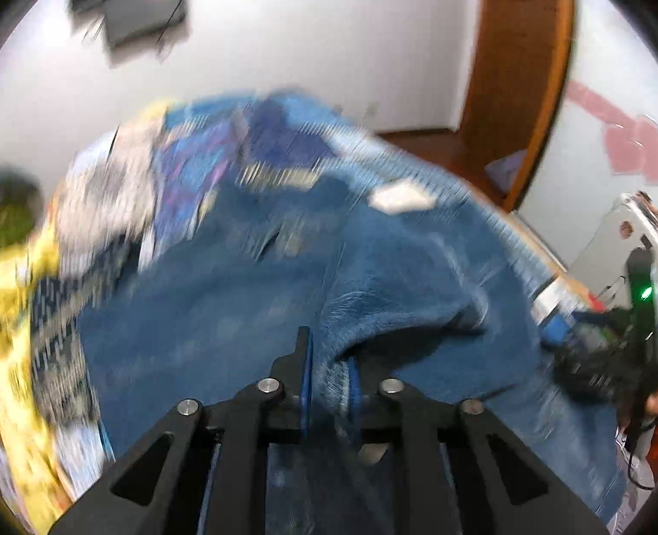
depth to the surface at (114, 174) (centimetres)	37
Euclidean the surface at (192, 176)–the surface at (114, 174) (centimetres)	19
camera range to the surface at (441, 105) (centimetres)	170
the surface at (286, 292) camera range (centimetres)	23
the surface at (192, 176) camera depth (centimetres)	41
